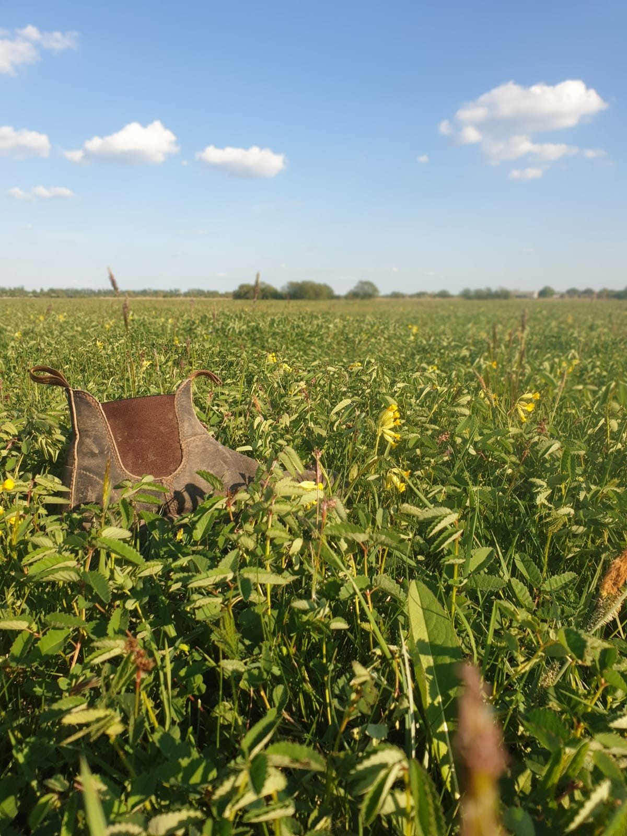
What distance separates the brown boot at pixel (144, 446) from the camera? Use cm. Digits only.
61.4
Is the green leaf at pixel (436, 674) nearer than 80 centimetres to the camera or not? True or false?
true
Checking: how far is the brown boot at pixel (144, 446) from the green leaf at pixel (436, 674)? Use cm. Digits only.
35.5
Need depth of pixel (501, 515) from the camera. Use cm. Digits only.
56.2
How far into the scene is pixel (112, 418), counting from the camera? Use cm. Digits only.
61.2
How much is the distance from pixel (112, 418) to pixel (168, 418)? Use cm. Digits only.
5.1
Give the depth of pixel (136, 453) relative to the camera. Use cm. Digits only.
61.0
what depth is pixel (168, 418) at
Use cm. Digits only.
62.4
